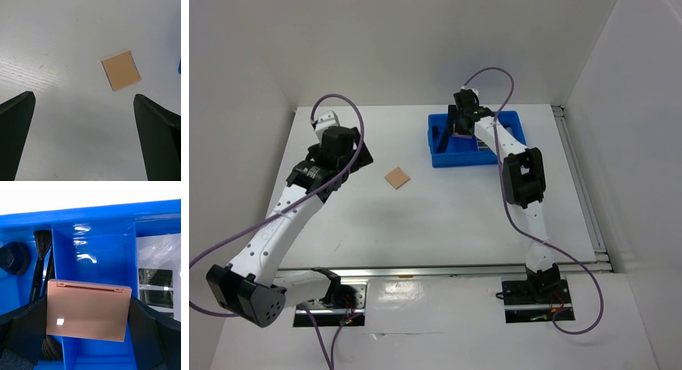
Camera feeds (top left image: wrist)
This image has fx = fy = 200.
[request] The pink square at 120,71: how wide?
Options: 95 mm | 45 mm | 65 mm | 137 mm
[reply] 65 mm
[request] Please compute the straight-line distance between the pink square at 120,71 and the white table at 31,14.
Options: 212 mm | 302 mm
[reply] 212 mm
